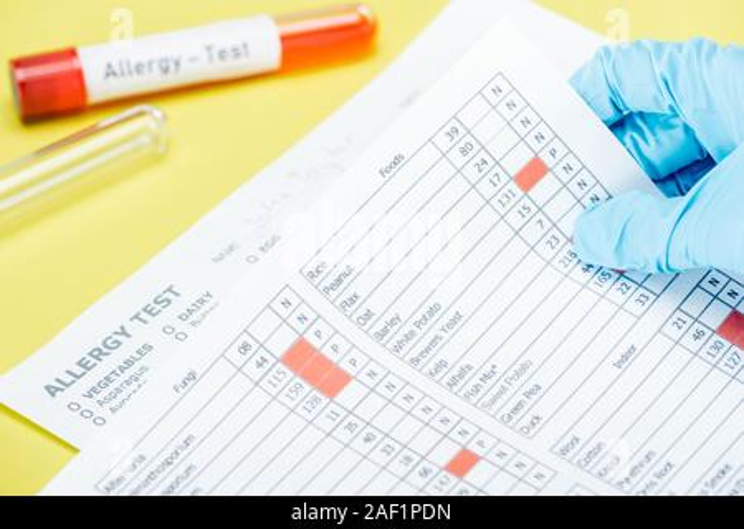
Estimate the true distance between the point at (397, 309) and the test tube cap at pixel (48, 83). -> 11.6cm
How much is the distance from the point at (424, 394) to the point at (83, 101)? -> 12.8cm
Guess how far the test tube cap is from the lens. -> 43.6cm
